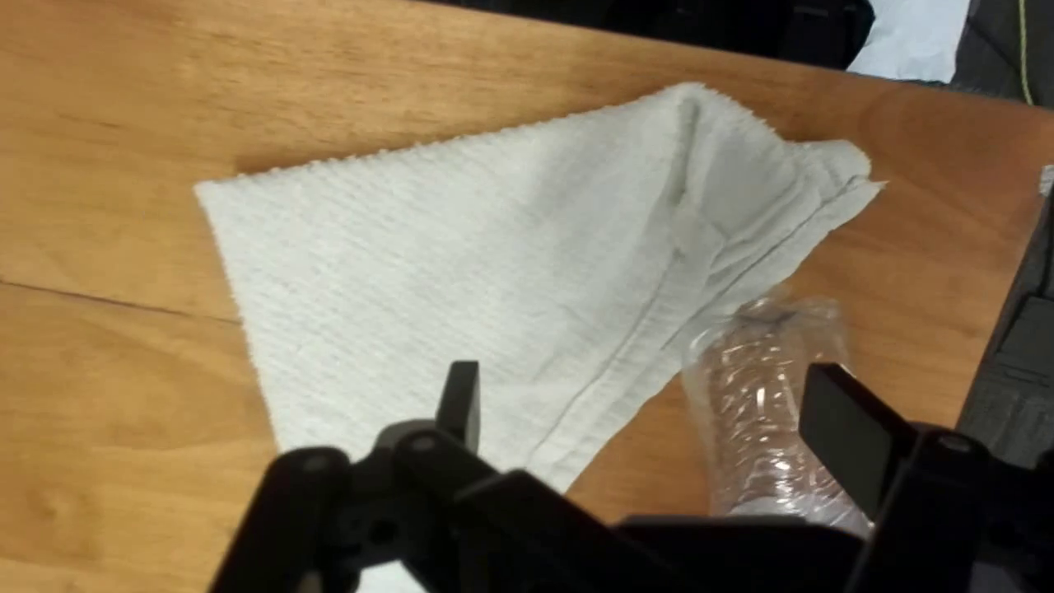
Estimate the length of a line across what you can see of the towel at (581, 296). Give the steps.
Actual size ~ 23.8 cm
Edges: (253, 364), (814, 248)
Size in pixels = sqrt((814 - 253)**2 + (364 - 248)**2) = 573 px
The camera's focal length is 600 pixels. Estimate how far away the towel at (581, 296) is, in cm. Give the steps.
Depth = focal length * actual size / size in pixels = 600 * 23.8 / 573 = 24.9 cm
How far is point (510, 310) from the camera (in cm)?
25.0
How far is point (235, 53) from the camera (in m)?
0.242
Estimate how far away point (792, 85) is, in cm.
24.0
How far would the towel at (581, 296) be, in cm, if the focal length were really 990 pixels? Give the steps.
Depth = focal length * actual size / size in pixels = 990 * 23.8 / 573 = 41.1 cm
